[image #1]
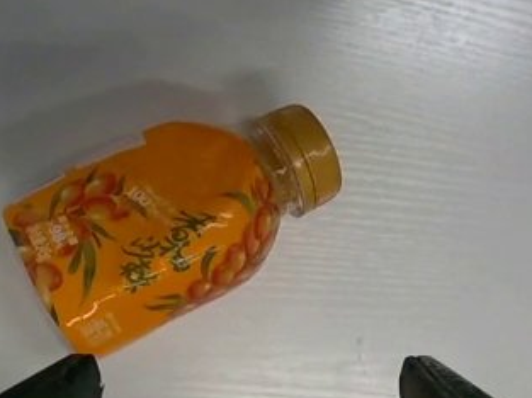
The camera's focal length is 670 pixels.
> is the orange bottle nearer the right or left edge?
left
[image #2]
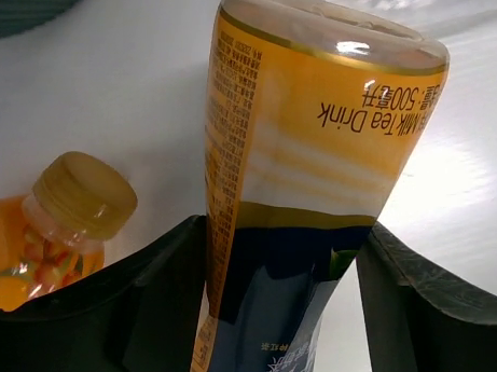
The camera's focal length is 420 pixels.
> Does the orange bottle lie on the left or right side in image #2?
left
